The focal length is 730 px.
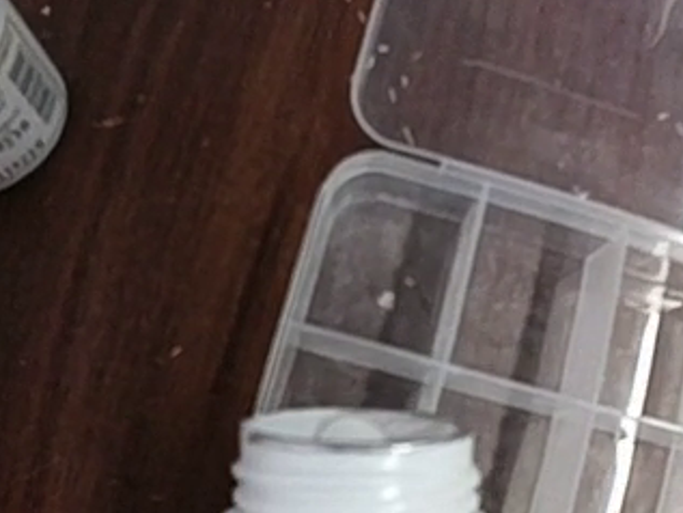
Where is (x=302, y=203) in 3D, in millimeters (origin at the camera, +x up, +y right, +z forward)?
(10, -7, 137)

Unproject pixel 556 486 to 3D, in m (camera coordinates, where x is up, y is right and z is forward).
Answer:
(-0.038, 0.037, 0.115)

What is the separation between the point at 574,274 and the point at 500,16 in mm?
60

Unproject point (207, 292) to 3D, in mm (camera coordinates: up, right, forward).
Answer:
(-6, -25, 132)

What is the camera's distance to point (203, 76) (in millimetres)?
144

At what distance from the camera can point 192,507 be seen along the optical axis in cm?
12.2

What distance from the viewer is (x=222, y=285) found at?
132mm

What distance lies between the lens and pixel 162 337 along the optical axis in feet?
0.43

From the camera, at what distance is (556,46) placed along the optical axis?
14.7 cm

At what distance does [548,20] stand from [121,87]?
91 millimetres

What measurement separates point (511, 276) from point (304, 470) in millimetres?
72

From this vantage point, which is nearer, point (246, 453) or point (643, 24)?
point (246, 453)

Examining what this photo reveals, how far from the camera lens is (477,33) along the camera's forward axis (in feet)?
0.48

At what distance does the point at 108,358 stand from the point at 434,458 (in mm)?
82

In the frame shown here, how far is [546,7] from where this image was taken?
5.88 inches

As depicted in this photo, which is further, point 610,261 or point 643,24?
point 643,24

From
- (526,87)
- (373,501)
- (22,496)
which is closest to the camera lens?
(373,501)

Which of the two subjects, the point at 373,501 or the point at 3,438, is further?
the point at 3,438

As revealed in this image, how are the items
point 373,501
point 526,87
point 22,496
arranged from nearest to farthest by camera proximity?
point 373,501 → point 22,496 → point 526,87

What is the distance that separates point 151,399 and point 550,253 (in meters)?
0.08

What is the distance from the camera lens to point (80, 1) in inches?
5.86

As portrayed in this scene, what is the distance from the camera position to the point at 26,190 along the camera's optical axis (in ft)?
0.45

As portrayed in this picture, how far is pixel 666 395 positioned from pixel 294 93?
9.2cm
